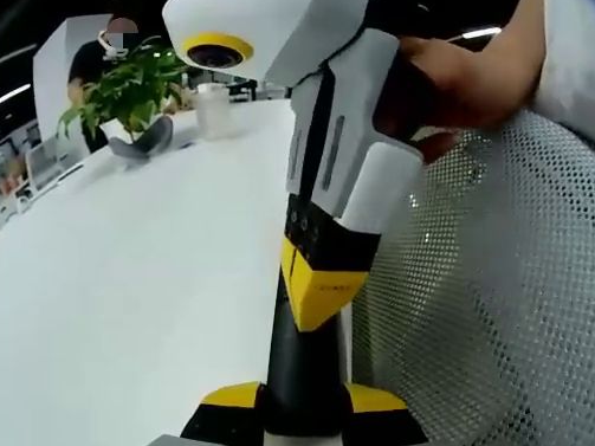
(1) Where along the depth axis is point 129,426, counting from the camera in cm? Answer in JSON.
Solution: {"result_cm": 8.6}
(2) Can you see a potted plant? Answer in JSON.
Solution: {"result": true}
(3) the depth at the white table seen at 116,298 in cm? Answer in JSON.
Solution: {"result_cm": 17.1}
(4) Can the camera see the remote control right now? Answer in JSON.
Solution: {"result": false}
